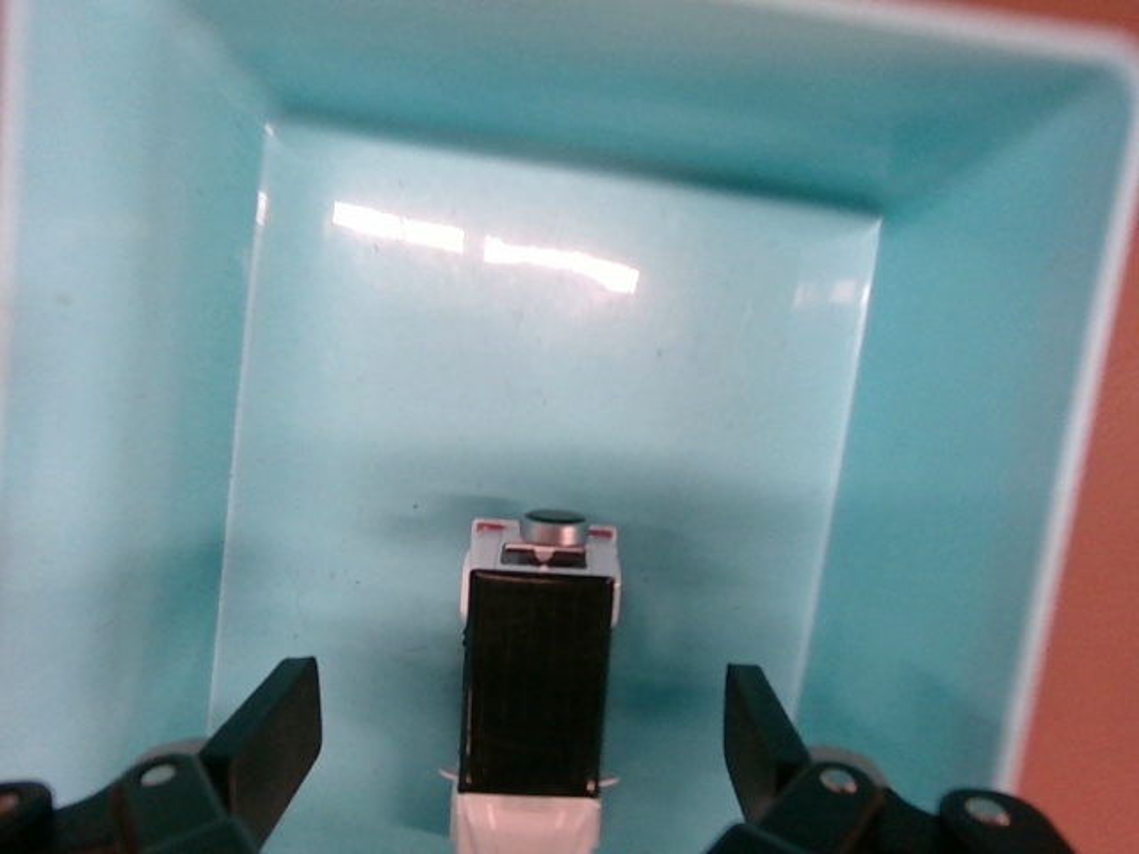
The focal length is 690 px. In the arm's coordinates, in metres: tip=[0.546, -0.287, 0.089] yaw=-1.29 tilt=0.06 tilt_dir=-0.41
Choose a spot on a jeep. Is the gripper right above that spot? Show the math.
Jeep: at (536, 684)
Spot straight below the gripper: (530, 627)
Gap right in the image: about 0.001 m
Gap up in the image: about -0.017 m
Image right, in the arm's axes = (cos(yaw), sin(yaw)) = (cos(-1.29), sin(-1.29)) = (0.277, -0.961)
Image up, in the arm's axes = (-sin(yaw), cos(yaw)) = (0.961, 0.277)
Move = gap right * image right + gap up * image up = 0.001 * (0.277, -0.961) + (-0.017) * (0.961, 0.277) = (-0.016, -0.006) m
New position = tip + move = (0.546, -0.287) + (-0.016, -0.006) = (0.530, -0.293) m
Length of the move = sqrt((-0.016)^2 + (-0.006)^2) = 0.017 m
Lined up (within 0.02 m)? 0.017 < 0.02, so yes
